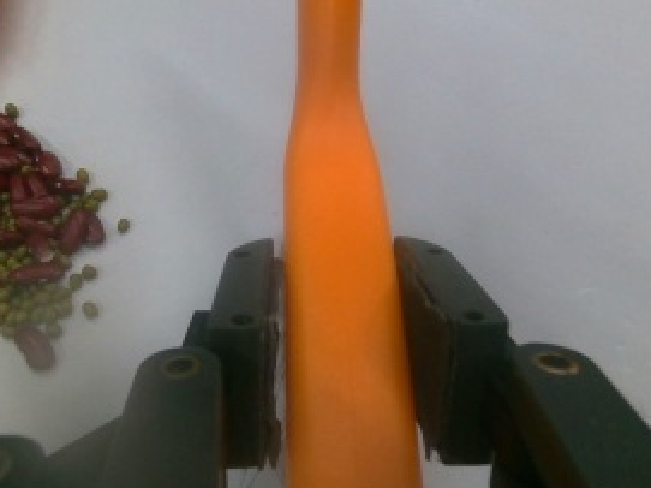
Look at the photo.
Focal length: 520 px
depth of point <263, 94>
Approx. 21 cm
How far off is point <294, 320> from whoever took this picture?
Approx. 9 cm
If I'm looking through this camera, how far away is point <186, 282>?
Approx. 17 cm
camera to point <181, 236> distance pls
Approx. 18 cm
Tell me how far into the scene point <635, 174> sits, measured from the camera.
Approx. 22 cm
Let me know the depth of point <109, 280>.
Approx. 17 cm
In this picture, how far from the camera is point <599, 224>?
Approx. 20 cm
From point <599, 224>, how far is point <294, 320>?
Approx. 16 cm
